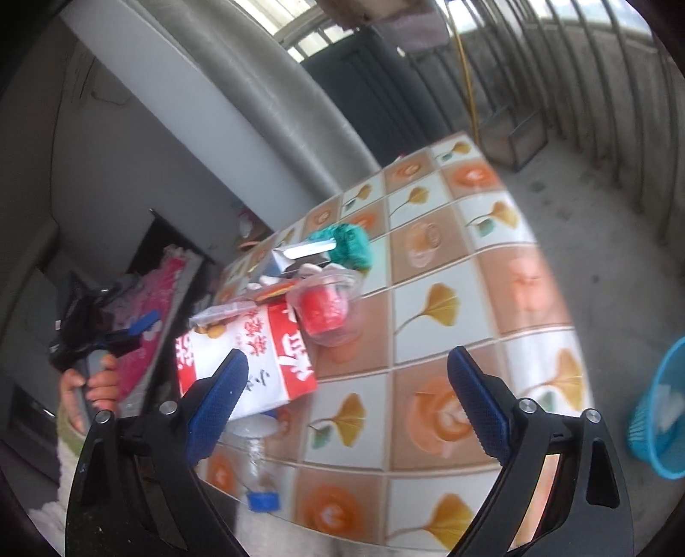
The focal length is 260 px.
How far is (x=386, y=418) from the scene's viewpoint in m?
0.199

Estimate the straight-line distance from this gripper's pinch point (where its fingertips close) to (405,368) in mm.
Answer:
106

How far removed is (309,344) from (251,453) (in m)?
0.157

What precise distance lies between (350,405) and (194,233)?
229.8cm

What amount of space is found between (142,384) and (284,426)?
77.91 inches

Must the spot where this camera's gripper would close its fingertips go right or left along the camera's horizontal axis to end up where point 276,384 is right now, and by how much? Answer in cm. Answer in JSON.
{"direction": "left", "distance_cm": 6.9}

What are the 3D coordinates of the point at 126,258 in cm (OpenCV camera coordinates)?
(-261.8, -31.7, 230.5)

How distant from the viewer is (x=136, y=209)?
1.822 m

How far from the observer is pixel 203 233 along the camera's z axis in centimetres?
199.6

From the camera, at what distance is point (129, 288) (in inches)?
92.41

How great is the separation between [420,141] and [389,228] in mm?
662

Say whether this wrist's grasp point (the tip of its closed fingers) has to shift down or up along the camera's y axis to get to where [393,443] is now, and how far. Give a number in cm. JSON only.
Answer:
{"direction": "down", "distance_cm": 8.8}

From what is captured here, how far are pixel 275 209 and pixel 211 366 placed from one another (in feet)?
2.887

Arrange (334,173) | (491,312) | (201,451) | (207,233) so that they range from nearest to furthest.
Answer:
1. (201,451)
2. (491,312)
3. (334,173)
4. (207,233)

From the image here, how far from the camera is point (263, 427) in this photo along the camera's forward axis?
0.249 meters

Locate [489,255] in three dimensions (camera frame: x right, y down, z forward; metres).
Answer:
(0.135, -0.029, 0.229)

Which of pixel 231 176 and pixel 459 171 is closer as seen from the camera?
pixel 459 171

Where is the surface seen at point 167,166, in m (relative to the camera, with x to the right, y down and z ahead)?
(-1.383, -0.907, 1.525)

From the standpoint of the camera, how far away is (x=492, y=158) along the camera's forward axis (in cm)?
97.0

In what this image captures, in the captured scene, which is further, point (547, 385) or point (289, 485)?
point (289, 485)

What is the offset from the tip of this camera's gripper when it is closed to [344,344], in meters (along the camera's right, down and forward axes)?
(-0.005, 0.026, 0.151)

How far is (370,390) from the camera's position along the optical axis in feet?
0.741

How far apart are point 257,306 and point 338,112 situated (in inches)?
28.17

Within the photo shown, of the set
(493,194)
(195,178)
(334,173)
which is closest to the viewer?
(493,194)

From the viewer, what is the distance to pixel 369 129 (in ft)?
2.598

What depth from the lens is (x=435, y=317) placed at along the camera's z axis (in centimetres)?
23.0

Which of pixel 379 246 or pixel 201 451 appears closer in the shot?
pixel 201 451
